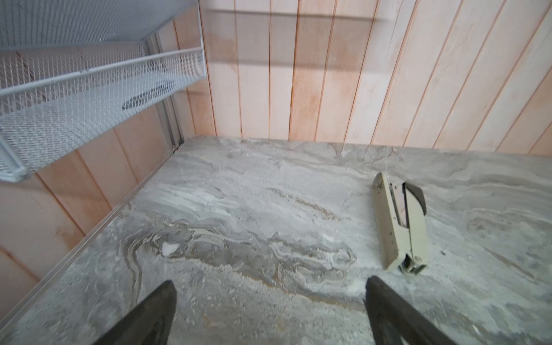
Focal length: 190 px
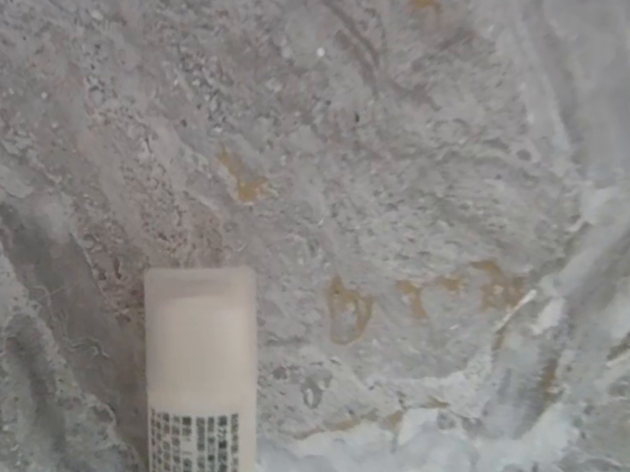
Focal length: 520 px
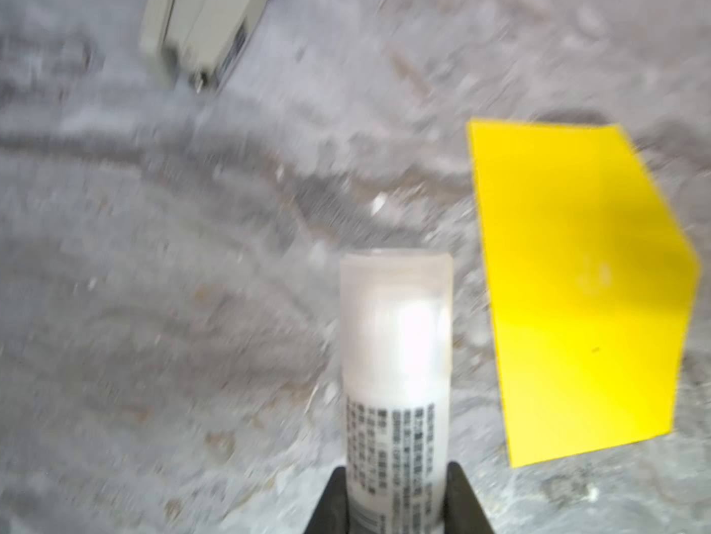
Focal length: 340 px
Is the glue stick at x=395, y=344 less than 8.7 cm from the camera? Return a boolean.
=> True
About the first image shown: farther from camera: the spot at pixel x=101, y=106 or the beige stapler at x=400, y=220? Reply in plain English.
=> Of the pair the spot at pixel x=101, y=106 and the beige stapler at x=400, y=220, the one farther out is the beige stapler at x=400, y=220.
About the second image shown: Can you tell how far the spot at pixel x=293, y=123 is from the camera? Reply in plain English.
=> The distance between the lens and the spot at pixel x=293, y=123 is 13.9 cm.
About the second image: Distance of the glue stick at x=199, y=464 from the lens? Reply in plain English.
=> In camera coordinates, the glue stick at x=199, y=464 has a depth of 10.4 cm.
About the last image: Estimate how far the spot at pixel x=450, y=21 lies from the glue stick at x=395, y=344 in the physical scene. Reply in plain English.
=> The 3D distance between the glue stick at x=395, y=344 and the spot at pixel x=450, y=21 comes to 27.7 cm.
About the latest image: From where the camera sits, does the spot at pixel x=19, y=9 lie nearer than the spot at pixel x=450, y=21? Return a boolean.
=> True
